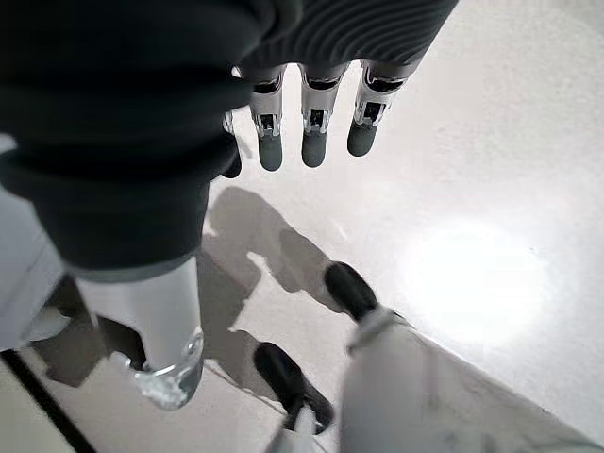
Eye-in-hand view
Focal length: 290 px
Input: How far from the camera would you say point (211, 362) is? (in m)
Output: I'd estimate 0.712 m.
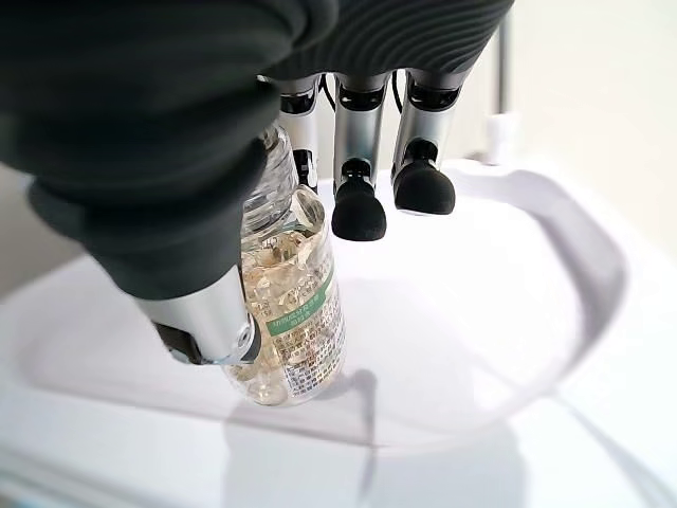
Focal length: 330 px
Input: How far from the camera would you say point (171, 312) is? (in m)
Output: I'd estimate 0.066 m.
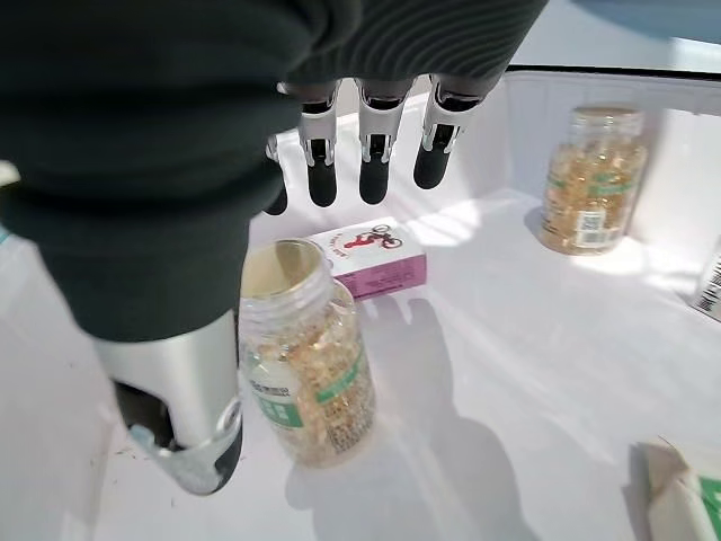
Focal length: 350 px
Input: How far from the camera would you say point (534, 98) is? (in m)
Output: I'd estimate 0.303 m.
